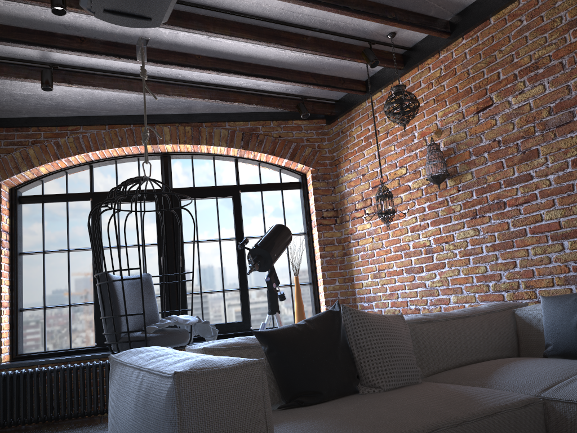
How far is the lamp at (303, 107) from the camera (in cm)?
476.3
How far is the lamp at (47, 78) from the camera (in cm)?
373.7
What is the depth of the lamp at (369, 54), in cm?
384.4
